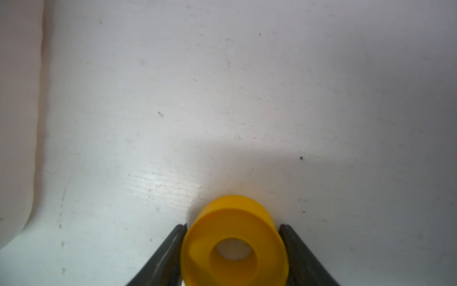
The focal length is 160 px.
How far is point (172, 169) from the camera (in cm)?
9.9
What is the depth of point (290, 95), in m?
0.09
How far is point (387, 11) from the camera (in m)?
0.08
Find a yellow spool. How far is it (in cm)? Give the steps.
Position in the image: (234, 217)
Opposite edges: (183, 240), (282, 240)
Apparent size = 282 - 183 = 99 px
Actual size ~ 4.6 cm
Depth = focal length * actual size / apparent size = 160 * 4.6 / 99 = 7.4 cm
